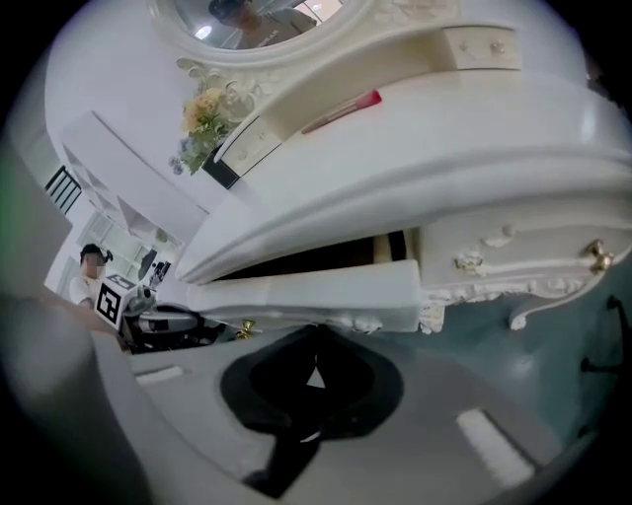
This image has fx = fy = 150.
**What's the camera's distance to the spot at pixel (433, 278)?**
About 12.7 centimeters

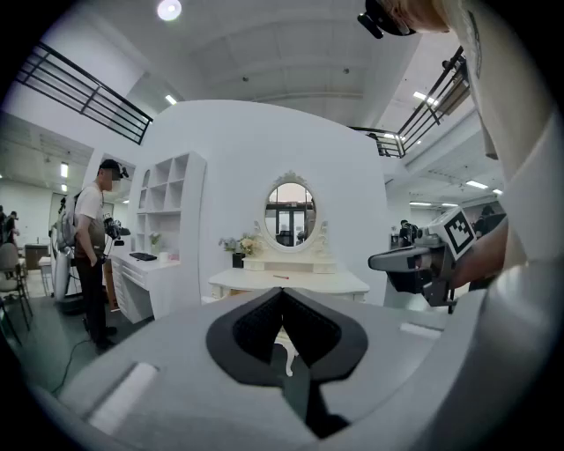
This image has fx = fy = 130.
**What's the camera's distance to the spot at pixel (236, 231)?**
About 127.3 centimeters

